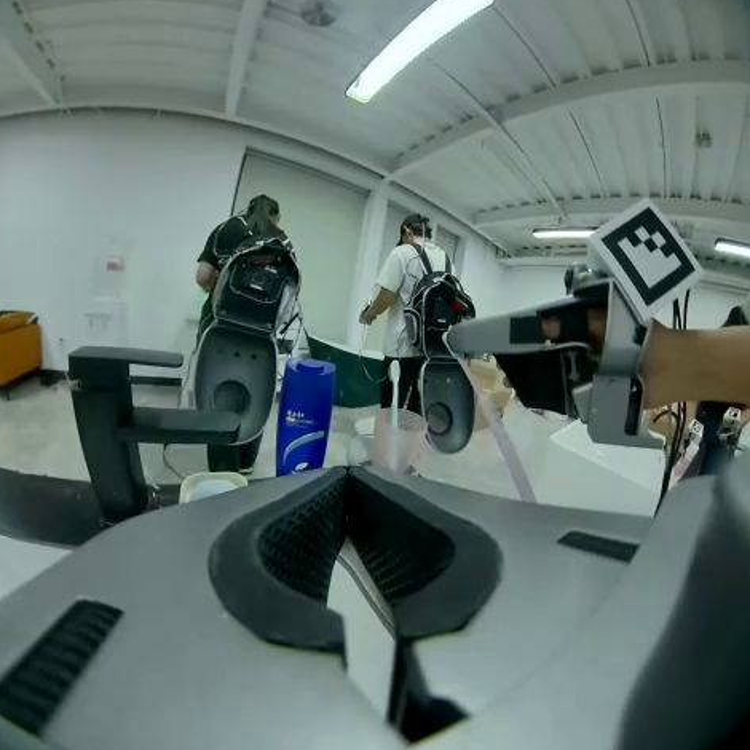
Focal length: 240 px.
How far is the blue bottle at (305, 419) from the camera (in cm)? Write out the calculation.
Real size ≈ 5.5 cm
Endpoints: (279, 416), (331, 422)
Size in the image = √((331 − 279)² + (422 − 416)²) = 52 px
Depth = focal length × real size / size in the image = 240 × 5.5 / 52 = 25.4 cm
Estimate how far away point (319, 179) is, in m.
2.512
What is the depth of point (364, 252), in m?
2.859
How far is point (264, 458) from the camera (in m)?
1.418
